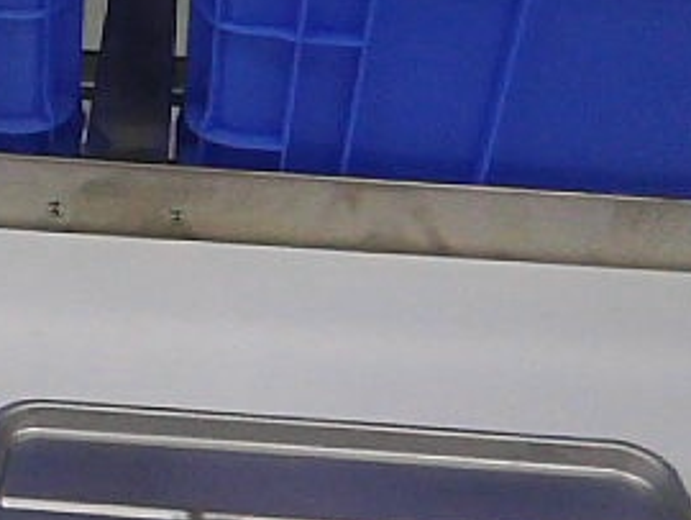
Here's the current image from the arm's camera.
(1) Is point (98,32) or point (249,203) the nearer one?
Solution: point (249,203)
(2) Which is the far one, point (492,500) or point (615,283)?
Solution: point (615,283)
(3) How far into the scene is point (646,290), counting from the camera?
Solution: about 596 mm
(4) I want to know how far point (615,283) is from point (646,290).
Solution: about 13 mm
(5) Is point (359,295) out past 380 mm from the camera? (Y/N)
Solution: Y
